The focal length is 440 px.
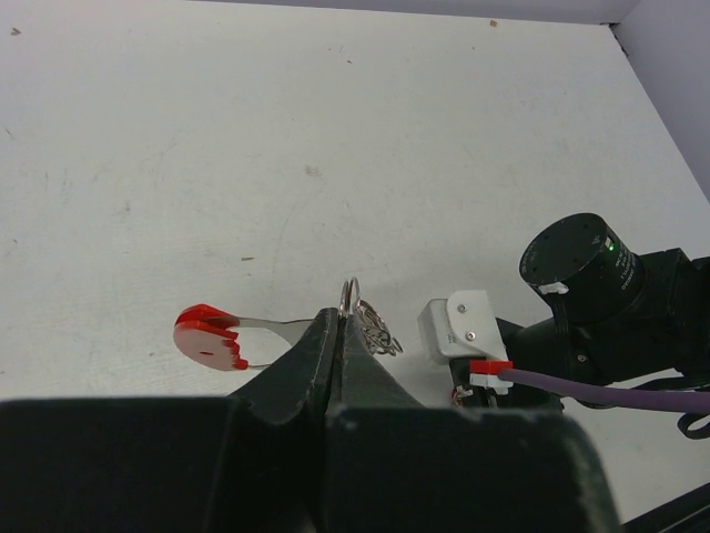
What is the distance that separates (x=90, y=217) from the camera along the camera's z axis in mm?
410

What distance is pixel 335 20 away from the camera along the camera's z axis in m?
0.59

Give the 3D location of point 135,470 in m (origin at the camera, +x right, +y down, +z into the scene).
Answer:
(-0.015, 0.014, 0.030)

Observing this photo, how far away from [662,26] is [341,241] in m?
0.72

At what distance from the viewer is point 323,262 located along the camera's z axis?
1.504 ft

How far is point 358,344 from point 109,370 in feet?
1.11

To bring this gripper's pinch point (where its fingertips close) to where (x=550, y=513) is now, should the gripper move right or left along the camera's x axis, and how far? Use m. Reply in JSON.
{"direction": "right", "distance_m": 0.018}

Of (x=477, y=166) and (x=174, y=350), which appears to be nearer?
(x=174, y=350)

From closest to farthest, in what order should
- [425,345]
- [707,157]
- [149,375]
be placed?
[425,345] < [149,375] < [707,157]

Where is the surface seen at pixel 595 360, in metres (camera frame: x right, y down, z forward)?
(0.153, 0.056, 0.273)

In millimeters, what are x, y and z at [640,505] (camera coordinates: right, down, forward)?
(304, 247, 456)

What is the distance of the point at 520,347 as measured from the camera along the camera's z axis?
314 mm

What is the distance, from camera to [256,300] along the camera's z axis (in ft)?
1.39

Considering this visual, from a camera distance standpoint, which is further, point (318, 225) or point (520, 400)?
point (318, 225)

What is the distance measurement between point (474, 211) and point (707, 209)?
41.7 centimetres

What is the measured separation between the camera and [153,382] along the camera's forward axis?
1.230 feet

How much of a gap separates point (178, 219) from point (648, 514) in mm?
576

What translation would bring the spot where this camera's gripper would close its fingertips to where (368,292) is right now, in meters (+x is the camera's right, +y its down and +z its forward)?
(0.022, 0.005, 0.310)

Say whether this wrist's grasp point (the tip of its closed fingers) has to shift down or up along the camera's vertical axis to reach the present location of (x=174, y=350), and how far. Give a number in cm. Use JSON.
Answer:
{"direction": "down", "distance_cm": 5.3}

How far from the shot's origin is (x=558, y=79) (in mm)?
681

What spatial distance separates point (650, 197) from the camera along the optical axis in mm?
639

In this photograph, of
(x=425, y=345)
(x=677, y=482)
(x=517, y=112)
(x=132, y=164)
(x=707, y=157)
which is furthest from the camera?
(x=707, y=157)

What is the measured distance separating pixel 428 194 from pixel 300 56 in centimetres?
24.2

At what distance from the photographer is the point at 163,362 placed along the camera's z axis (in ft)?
1.26

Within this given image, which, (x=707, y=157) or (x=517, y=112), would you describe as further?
(x=707, y=157)

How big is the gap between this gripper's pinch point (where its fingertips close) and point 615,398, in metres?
0.13

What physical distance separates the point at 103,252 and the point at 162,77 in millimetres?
219
